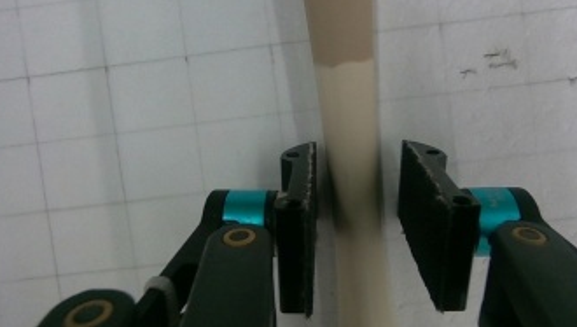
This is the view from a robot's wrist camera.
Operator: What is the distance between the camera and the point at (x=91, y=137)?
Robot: 11.4 cm.
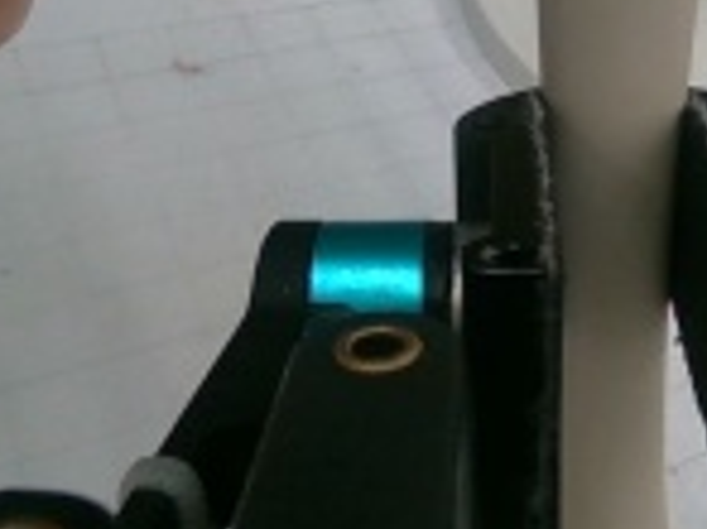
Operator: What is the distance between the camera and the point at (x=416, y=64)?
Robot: 35.0 cm.
